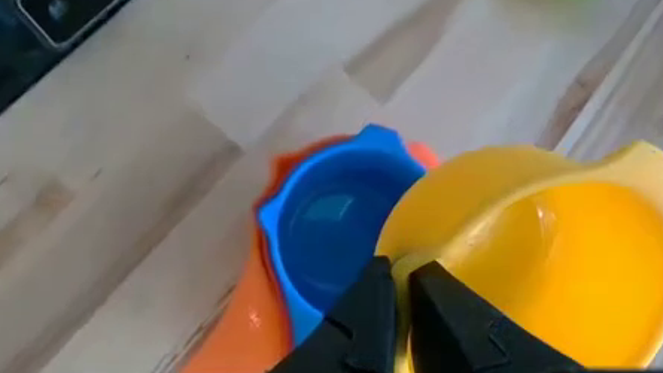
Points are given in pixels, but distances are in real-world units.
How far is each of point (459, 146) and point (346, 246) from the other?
104 mm

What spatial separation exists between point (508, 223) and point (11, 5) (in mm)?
204

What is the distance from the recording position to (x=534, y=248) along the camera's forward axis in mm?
139

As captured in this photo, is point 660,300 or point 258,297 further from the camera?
point 258,297

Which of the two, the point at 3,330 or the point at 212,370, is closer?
the point at 212,370

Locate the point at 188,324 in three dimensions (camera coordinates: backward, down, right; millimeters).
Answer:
(-236, 67, -69)

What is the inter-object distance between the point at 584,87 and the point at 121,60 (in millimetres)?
269

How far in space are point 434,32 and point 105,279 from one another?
0.725ft

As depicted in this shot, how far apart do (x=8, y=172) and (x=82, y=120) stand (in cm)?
4.1

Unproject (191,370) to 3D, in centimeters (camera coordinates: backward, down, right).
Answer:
(-19.4, 7.4, -5.6)

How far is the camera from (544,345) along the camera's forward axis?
0.064 metres

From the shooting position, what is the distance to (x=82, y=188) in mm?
236

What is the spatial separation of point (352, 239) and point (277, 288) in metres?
0.042

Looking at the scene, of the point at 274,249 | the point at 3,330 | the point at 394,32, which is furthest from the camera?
the point at 394,32

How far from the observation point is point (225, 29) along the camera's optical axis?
260 mm

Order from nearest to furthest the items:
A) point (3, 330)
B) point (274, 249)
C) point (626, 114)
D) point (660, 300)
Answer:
point (660, 300) → point (274, 249) → point (3, 330) → point (626, 114)

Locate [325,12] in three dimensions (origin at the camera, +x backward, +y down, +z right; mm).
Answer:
(-271, -97, -3)

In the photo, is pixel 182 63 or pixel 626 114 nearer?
pixel 182 63

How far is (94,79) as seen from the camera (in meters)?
0.244

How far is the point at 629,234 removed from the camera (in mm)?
126

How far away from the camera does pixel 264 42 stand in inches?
10.35

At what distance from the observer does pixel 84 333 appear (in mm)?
228

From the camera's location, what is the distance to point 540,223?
137 millimetres
